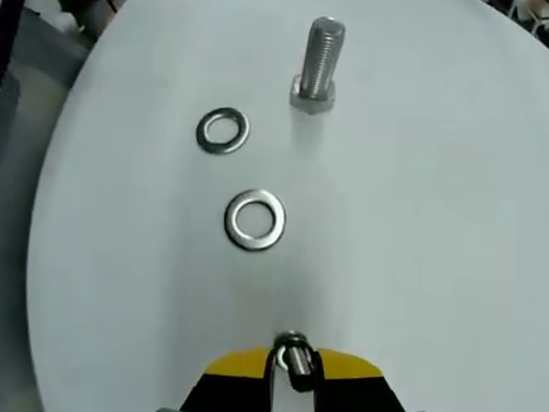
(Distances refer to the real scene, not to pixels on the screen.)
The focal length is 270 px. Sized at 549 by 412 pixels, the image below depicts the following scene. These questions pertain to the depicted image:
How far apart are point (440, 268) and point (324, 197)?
0.093 m

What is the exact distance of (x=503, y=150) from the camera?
18.1 centimetres

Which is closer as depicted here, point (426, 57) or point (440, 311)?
point (440, 311)

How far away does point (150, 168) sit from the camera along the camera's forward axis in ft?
0.539

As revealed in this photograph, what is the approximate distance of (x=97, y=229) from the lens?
152 mm

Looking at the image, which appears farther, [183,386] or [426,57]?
[426,57]

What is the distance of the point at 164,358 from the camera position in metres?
0.132

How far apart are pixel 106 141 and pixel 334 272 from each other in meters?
0.186

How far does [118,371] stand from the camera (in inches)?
5.03

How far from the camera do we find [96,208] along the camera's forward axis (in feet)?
0.513

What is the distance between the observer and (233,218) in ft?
0.506

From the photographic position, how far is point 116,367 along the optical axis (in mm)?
128

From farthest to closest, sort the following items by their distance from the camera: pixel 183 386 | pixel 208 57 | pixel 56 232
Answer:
pixel 208 57 > pixel 56 232 > pixel 183 386

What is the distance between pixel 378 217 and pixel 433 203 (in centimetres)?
4.7

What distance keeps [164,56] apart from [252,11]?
95mm

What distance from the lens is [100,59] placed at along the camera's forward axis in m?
0.198

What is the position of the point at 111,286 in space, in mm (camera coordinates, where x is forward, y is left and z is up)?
(143, 105, -48)

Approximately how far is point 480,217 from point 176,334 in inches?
8.99

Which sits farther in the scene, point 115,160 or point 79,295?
point 115,160

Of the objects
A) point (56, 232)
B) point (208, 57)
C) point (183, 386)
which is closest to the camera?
point (183, 386)

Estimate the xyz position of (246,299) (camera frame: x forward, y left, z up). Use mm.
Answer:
(144, 16, -52)

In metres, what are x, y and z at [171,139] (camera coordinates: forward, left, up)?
(0.170, 0.070, 0.047)

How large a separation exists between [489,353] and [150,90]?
337 millimetres
